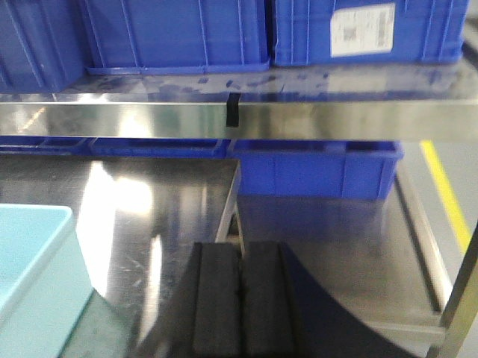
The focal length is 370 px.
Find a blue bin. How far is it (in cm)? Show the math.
Location: (316, 31)
Opposite edges: (274, 32), (461, 32)
Span in the image = 461 - 274 = 187 px
Physical span ≈ 29.5 cm
Distance = focal length · physical span / span in the image = 370 · 29.5 / 187 = 58.4 cm
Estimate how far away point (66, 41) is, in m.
0.64
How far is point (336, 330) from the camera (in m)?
0.07
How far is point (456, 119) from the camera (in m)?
0.46
